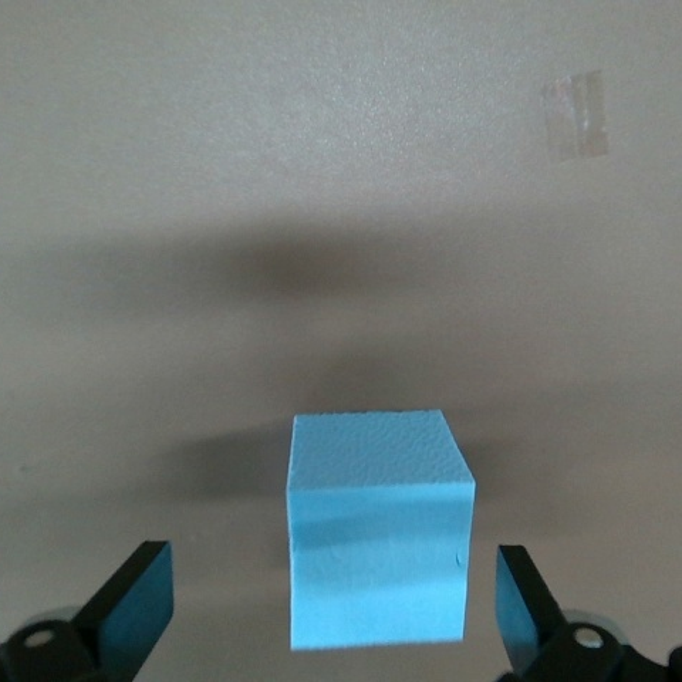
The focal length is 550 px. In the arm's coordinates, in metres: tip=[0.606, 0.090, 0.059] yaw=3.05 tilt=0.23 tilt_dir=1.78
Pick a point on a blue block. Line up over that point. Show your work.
Blue block: at (381, 482)
Going straight down, the gripper lands at: (335, 525)
Gap right in the picture ≈ 0.016 m
Gap up in the picture ≈ 0.013 m
Picture right, in the arm's axes = (cos(yaw), sin(yaw)) = (cos(3.05), sin(3.05)) = (-0.996, 0.091)
Picture up, in the arm's axes = (-sin(yaw), cos(yaw)) = (-0.091, -0.996)
Move = gap right × picture right + gap up × picture up = 0.016 × (-0.996, 0.091) + 0.013 × (-0.091, -0.996) = (-0.017, -0.011) m
Target = tip + move = (0.606, 0.090) + (-0.017, -0.011) = (0.589, 0.079) m
Length of the move = √((-0.017)² + (-0.011)²) = 0.02025 m
Lined up already (within 0.02 m)? 0.02025 ≥ 0.02, so no
